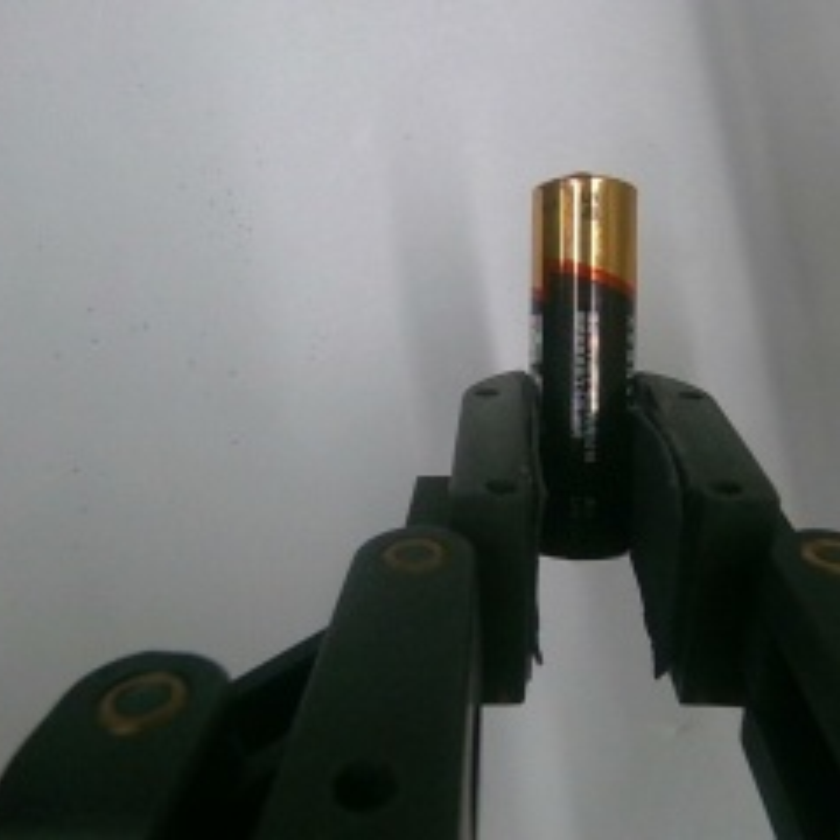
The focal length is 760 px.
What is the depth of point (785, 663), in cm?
7.0
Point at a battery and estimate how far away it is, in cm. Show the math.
Position in the image: (579, 201)
Endpoints: (584, 176), (584, 558)
Span in the image = 558 − 176 = 382 px
Actual span ≈ 4.8 cm
Distance = focal length × actual span / span in the image = 760 × 4.8 / 382 = 9.5 cm
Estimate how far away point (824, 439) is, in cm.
15.2
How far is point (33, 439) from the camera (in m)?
0.150
